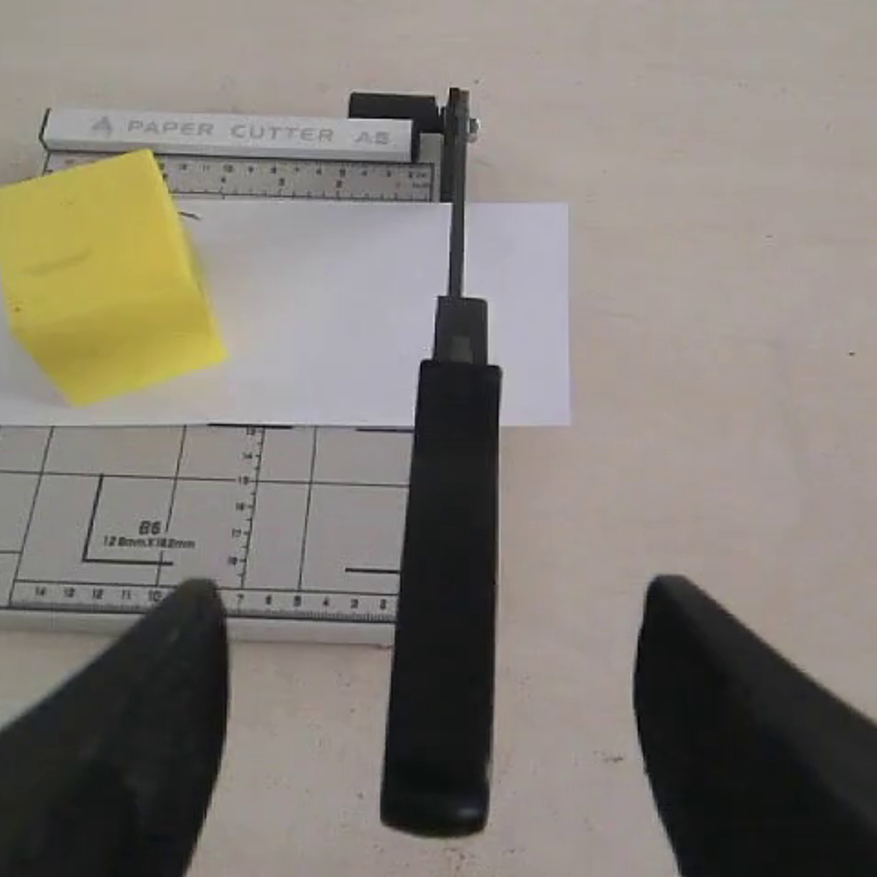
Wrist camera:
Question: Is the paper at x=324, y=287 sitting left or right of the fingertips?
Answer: Left

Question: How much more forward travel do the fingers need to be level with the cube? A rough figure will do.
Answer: 20 centimeters

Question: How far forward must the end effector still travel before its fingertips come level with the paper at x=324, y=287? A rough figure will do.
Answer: 26 centimeters

